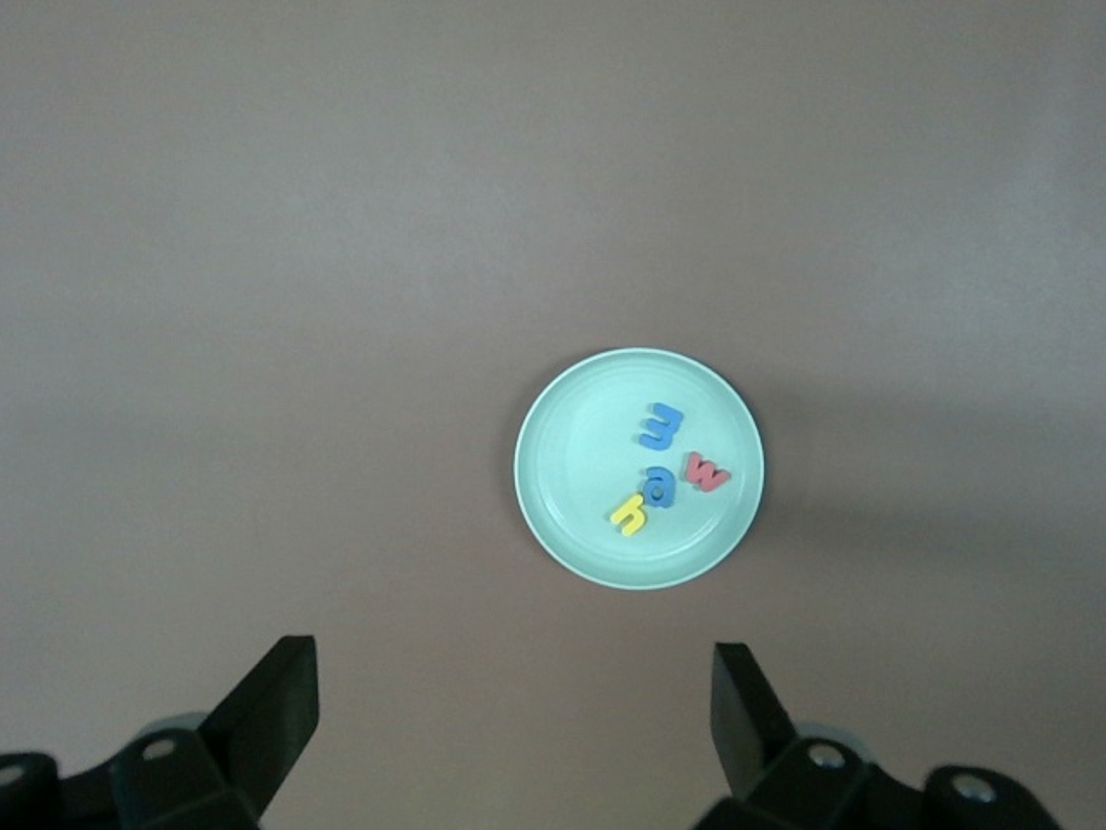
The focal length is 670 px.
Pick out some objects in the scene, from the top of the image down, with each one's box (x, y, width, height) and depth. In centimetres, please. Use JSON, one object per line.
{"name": "turquoise plate", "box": [515, 348, 249, 242], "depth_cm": 56.3}
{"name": "blue letter", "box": [639, 403, 44, 48], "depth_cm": 55.0}
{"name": "red letter", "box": [684, 451, 47, 42], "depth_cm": 55.0}
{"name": "blue letter", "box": [643, 467, 33, 41], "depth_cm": 55.9}
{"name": "yellow letter", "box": [610, 493, 36, 43], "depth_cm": 56.0}

